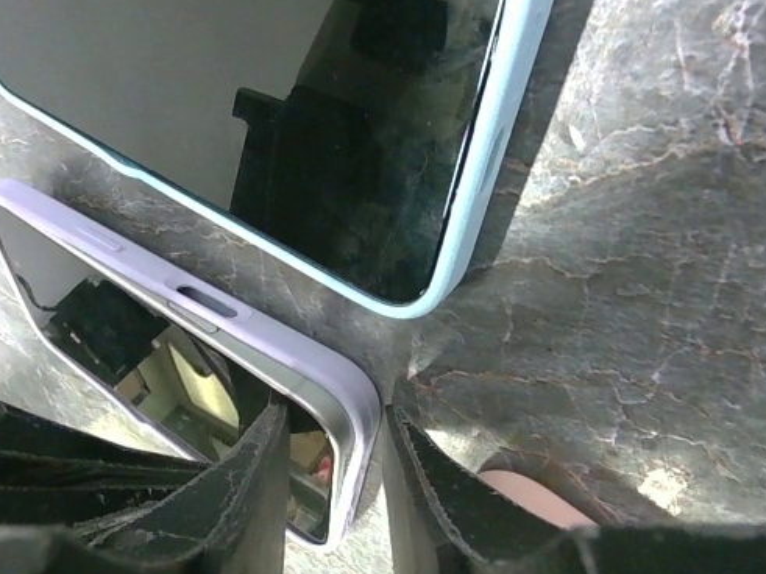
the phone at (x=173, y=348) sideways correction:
Left by 49 mm
